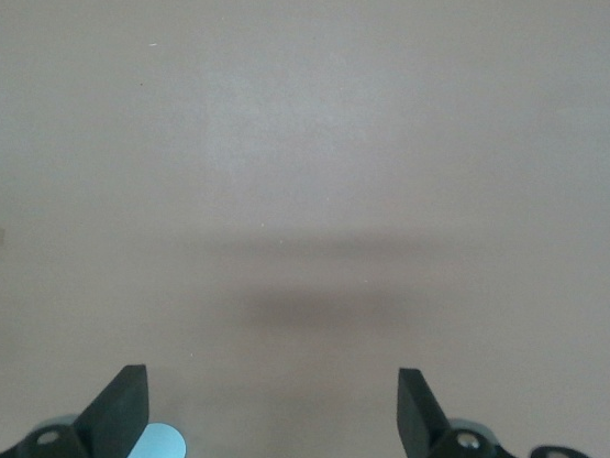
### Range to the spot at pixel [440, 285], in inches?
22.3 inches.

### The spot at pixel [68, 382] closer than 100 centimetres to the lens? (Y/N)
Y.

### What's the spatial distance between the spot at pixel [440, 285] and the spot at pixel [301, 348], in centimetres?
20.3 centimetres.

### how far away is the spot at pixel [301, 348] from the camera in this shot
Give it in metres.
0.577 metres.

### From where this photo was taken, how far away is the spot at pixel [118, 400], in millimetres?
127 millimetres.

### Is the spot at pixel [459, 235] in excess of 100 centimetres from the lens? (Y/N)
N.

